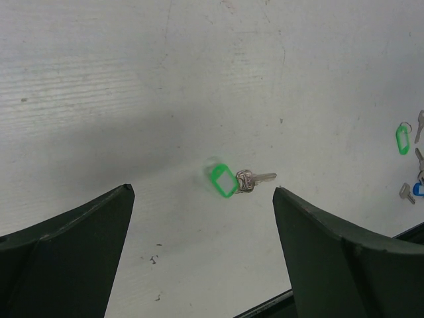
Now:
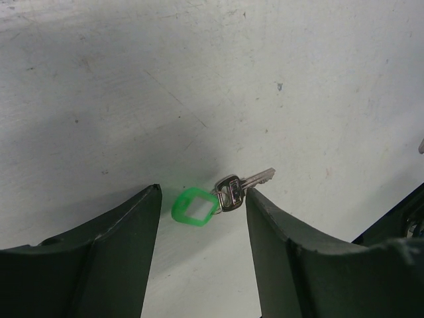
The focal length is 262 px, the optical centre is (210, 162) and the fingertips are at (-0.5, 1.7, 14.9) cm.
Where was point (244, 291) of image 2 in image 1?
[250, 269]
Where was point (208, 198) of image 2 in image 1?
[232, 177]
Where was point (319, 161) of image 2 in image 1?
[310, 178]
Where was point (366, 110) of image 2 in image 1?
[345, 149]
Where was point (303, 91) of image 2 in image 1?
[297, 126]
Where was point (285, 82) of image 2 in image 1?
[285, 119]
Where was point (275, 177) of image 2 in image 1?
[277, 180]
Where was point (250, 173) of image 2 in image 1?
[260, 172]
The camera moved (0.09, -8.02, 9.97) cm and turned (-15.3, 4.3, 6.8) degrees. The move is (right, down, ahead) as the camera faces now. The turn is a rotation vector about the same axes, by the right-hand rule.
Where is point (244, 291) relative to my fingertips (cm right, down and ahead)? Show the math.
In image 1: (250, 269)
Lens distortion: small
Without the rotation = (250, 269) rotated by (15.3, -4.3, -6.8) degrees = (236, 189)
Shift in y = 189 - 291 = -102 px
Pixels from centre = 189 - 162 = 27 px
Depth = (focal length * move down - pixels from centre * move ahead) / shift = (262 * (-8.02) - 27 * 9.97) / (-102) = (-2101.24 - 269.19) / (-102) = -2370.43 / (-102) = 23.2 cm
Right of the camera ~ 3.1 cm
Down from the camera ~ 11.6 cm
From the fingertips = (right, down, depth) - fingertips = (3.1, 11.6, 23.2) - (-0.5, 1.7, 14.9) = (3.6, 9.9, 8.3) cm
Would closing now pinch that exact spot? no
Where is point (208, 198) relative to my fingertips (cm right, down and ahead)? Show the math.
In image 1: (232, 177)
Lens distortion: small
Without the rotation = (232, 177) rotated by (15.3, -4.3, -6.8) degrees = (210, 105)
Shift in y = 105 - 198 = -93 px
Pixels from centre = 105 - 162 = -57 px
Depth = (focal length * move down - pixels from centre * move ahead) / shift = (262 * (-8.02) - (-57) * 9.97) / (-93) = (-2101.24 - (-568.29)) / (-93) = -1532.95 / (-93) = 16.5 cm
Right of the camera = (x - centre x) * depth / focal length = (208 - 210) * 16.5 / 262 = -0.1 cm
Down from the camera = (y - centre y) * depth / focal length = (198 - 162) * 16.5 / 262 = 2.3 cm
From the fingertips = (right, down, depth) - fingertips = (-0.1, 2.3, 16.5) - (-0.5, 1.7, 14.9) = (0.4, 0.6, 1.6) cm
Would closing now pinch that exact spot? maybe
